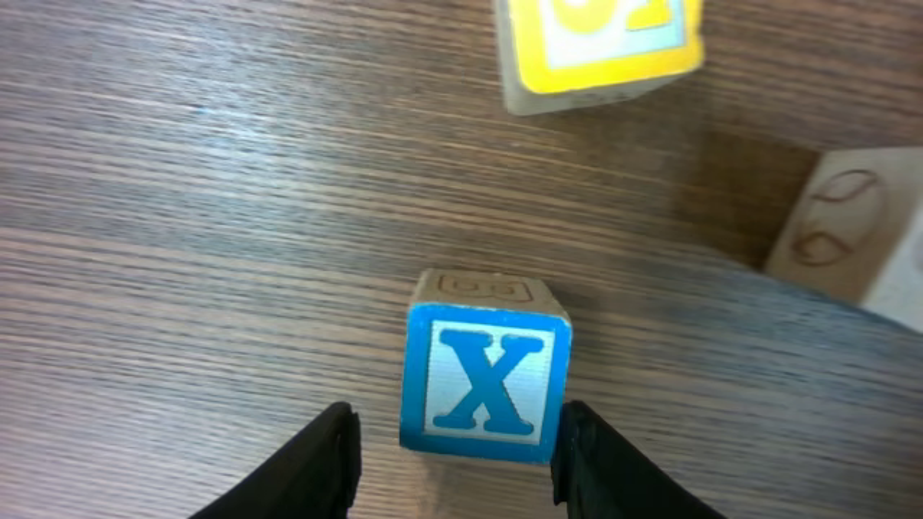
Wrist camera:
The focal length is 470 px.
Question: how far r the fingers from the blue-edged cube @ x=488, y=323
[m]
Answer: 0.030 metres.

